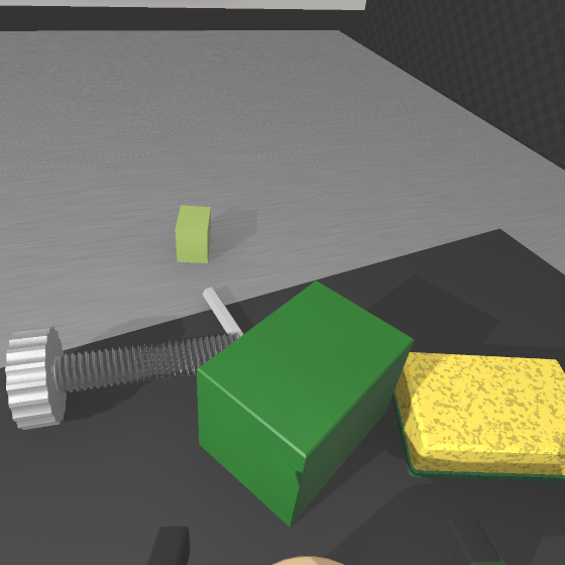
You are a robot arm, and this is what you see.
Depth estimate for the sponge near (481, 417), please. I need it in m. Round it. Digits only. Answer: 0.24
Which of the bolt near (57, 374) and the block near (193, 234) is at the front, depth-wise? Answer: bolt
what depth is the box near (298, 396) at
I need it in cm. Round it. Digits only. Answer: 20
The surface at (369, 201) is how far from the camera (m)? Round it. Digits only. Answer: 0.45
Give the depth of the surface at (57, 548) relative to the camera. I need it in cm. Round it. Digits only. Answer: 20
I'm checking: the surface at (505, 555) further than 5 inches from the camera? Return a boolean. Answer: true
